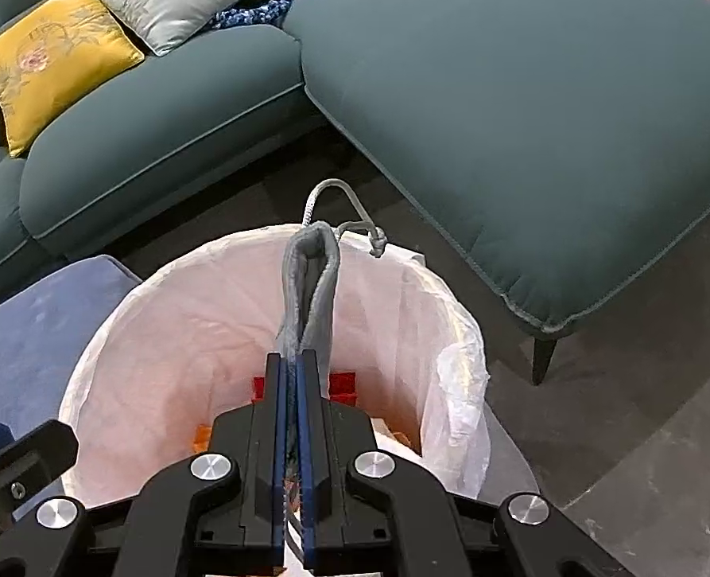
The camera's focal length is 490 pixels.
Based on this photo, what's the distance between the bin at column 129, row 317 and the point at column 232, row 342?
9.5 cm
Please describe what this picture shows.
A black gripper holds a grey fabric item with a cord over a bin lined with a pale plastic bag, with a green sofa and cushions in the background.
Need depth of the bin at column 129, row 317 from the camera.
31.4 cm
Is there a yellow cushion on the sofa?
Yes, a yellow cushion is resting on the sofa.
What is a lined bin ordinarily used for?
Collecting rubbish for disposal.
How far from the camera would you say the point at column 299, row 15 is?
98.4 cm
